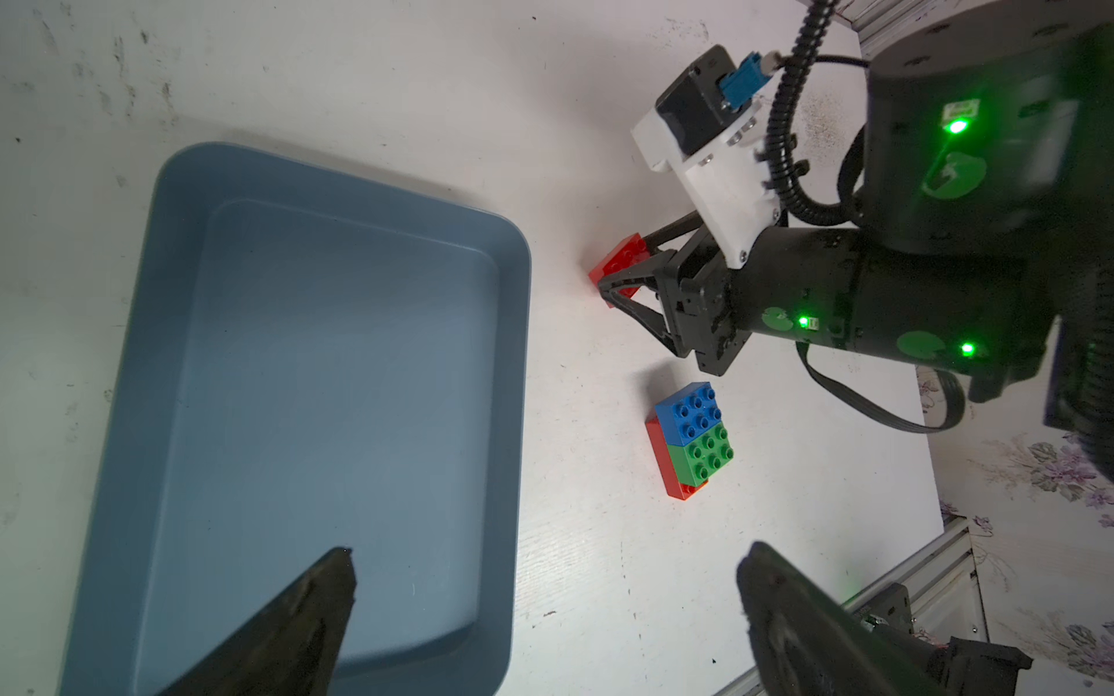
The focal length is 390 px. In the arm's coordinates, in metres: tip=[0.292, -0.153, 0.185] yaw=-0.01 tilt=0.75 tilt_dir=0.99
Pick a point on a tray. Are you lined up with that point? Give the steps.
Tray: at (517, 362)
Spot straight below the gripper: (428, 463)
Gap right in the picture ≈ 0.048 m
Gap up in the picture ≈ 0.060 m
Picture right, in the arm's axes = (cos(yaw), sin(yaw)) = (cos(-0.01), sin(-0.01)) = (1.000, -0.010)
Picture up, in the arm's axes = (-sin(yaw), cos(yaw)) = (0.010, 1.000)
Move = gap right · picture right + gap up · picture up = 0.048 · (1.000, -0.010) + 0.060 · (0.010, 1.000) = (0.049, 0.060) m
New position = tip + move = (0.292, -0.153) + (0.049, 0.060) = (0.341, -0.093) m
Length of the move = √(0.049² + 0.060²) = 0.077 m
Lined up (within 0.02 m)? 0.077 ≥ 0.02, so no
